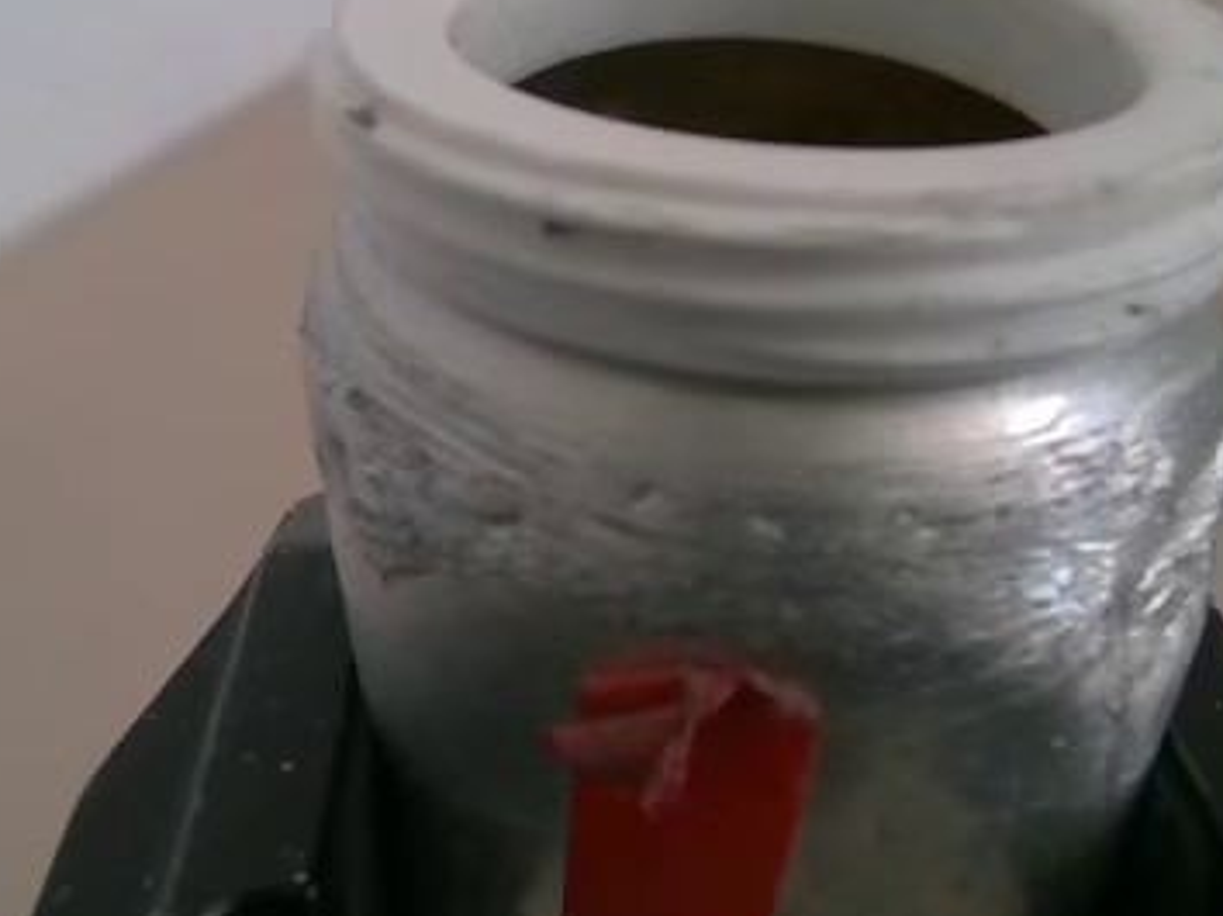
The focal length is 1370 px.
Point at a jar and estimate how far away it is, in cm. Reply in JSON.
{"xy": [734, 347], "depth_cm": 5.1}
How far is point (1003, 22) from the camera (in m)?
0.064
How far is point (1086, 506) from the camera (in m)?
0.055
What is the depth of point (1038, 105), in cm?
6.4
